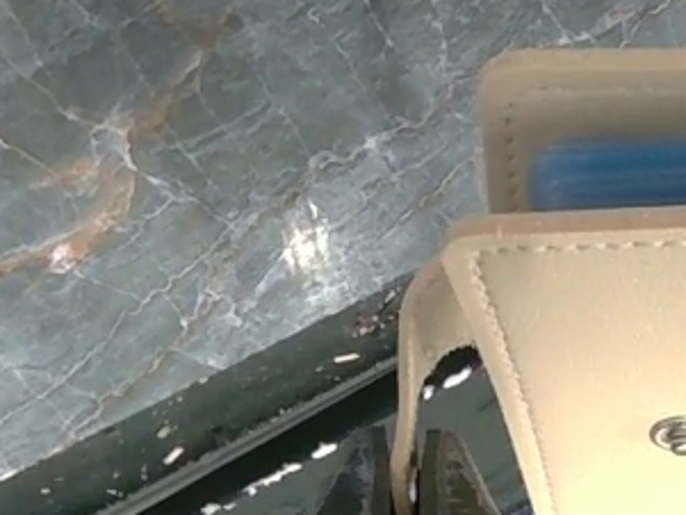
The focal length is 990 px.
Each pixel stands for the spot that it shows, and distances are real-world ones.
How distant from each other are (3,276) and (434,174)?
3.96 inches

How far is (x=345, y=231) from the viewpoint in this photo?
0.780 feet

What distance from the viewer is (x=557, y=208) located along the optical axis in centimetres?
11.2

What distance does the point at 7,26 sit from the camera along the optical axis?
192 millimetres

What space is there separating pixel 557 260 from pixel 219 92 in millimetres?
123

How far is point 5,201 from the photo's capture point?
0.667 ft

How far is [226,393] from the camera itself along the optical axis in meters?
0.248

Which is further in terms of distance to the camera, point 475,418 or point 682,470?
point 475,418

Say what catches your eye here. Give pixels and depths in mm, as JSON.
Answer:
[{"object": "snap stud", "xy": [678, 436], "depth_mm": 136}]

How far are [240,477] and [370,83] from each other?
10.6 cm

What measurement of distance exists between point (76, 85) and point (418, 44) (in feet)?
0.247

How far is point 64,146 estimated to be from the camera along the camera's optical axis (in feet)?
0.669

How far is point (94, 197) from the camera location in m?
0.210

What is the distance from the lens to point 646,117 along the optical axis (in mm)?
109

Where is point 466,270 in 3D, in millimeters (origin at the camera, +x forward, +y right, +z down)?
(109, 14, 1)

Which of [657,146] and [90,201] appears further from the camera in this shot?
[90,201]

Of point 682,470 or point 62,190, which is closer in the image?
point 682,470

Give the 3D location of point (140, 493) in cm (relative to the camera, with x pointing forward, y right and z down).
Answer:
(25.1, -5.1, 6.0)
